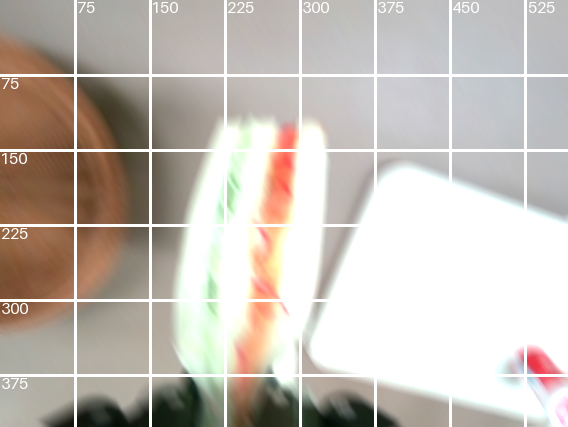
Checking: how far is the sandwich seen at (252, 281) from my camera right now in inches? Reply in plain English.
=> About 5.2 inches from the camera.
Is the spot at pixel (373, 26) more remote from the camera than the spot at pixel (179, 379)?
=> no
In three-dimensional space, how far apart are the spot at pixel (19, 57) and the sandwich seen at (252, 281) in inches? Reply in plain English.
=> 14.3 inches or so.
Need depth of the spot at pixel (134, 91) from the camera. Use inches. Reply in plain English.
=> The spot at pixel (134, 91) sits about 16.3 inches away.
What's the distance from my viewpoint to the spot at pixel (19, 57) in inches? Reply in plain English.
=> Estimated at 14.4 inches.
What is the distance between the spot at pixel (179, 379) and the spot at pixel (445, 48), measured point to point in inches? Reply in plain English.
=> ~19.0 inches
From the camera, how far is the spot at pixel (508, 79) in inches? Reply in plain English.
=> I'd say 16.7 inches.
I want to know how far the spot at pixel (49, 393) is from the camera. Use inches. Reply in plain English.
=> Depth: 20.2 inches.
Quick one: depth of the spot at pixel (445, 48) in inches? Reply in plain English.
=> The depth is 16.3 inches.
